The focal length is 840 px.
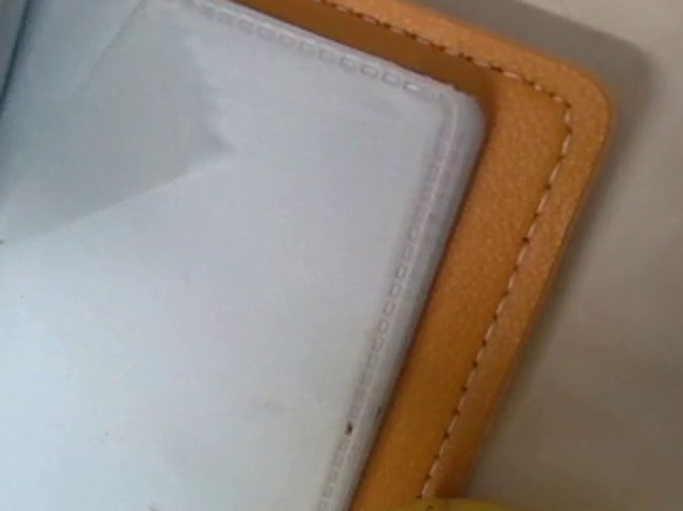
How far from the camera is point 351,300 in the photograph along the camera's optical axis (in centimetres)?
8.6

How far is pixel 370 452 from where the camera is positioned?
91 millimetres

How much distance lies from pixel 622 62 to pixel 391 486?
51mm

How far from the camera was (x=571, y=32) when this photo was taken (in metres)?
0.079

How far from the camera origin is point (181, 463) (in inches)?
3.79

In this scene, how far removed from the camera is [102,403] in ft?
0.322

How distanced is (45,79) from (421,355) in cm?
4.9

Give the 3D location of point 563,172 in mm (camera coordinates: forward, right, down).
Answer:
(78, 21, -8)

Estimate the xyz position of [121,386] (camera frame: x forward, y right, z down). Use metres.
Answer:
(0.097, -0.024, 0.015)

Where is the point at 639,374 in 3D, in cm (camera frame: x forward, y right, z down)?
(8.3, 3.0, 1.2)

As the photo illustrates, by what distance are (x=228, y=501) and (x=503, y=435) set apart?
3.2 cm

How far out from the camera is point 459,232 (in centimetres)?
8.2

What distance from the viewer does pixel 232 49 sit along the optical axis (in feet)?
0.278

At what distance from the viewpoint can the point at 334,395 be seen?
89 millimetres

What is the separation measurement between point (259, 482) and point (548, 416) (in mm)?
32

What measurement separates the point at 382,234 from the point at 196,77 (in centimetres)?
2.5

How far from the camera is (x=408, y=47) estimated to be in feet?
0.265

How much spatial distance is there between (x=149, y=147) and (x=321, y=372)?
2.9 centimetres
